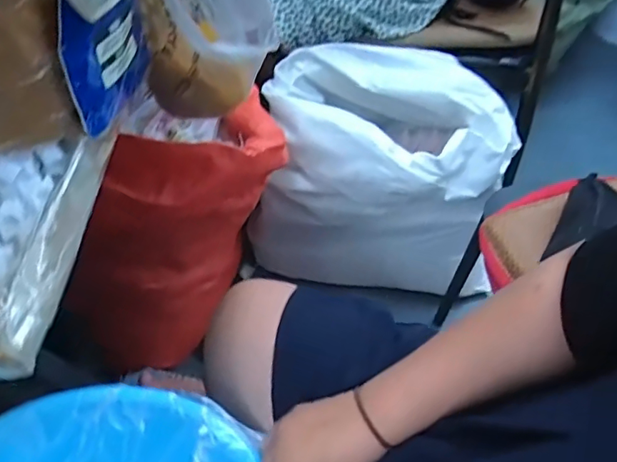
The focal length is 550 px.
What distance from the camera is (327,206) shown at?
1.05 metres

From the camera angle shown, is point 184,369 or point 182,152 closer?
point 182,152

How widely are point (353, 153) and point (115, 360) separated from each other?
0.63m

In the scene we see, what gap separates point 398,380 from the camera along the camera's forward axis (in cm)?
46.2

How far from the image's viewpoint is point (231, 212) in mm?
936

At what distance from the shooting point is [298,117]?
98.5 cm

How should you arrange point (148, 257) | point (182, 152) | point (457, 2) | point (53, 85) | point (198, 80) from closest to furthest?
1. point (53, 85)
2. point (198, 80)
3. point (182, 152)
4. point (148, 257)
5. point (457, 2)

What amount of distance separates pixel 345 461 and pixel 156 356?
0.78 meters

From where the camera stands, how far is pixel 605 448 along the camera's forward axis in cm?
26.0

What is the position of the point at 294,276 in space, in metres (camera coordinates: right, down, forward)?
(-0.030, 0.101, 1.236)

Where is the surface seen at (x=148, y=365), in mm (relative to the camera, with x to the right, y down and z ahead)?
(-325, 276, 1153)

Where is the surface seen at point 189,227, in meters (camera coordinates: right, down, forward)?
(-0.183, -0.005, 0.867)

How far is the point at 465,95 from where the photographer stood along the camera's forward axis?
3.125 ft

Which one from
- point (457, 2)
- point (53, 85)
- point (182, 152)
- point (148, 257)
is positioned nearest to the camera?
point (53, 85)

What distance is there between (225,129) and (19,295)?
562 millimetres

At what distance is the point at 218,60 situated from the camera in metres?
0.57

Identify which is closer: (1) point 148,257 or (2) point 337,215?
(1) point 148,257

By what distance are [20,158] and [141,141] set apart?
0.30 m

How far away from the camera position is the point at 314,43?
3.555 ft

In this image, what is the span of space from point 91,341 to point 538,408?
959mm

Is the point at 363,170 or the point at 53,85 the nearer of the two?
the point at 53,85

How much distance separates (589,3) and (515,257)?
0.98 meters

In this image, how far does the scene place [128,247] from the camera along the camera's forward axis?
88.3 centimetres
